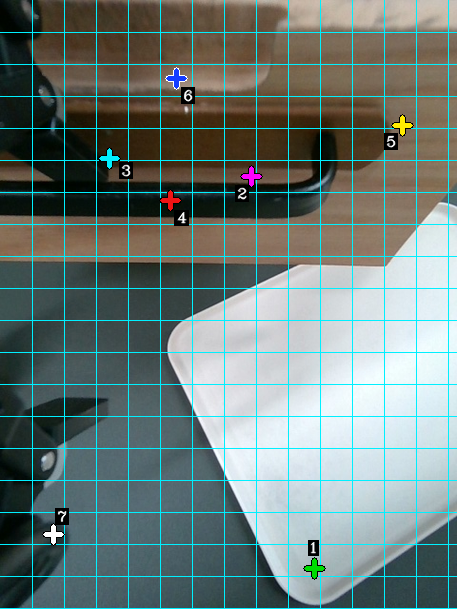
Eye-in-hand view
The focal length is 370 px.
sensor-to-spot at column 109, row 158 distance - 6 in.
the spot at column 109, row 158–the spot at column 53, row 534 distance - 6 in.
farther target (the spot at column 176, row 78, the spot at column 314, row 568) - The spot at column 314, row 568.
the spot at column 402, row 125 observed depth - 6 in.
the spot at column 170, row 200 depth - 5 in.
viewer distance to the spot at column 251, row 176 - 7 in.
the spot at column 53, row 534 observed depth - 4 in.
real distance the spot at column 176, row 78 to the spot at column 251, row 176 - 2 in.
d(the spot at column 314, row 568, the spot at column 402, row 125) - 13 in.
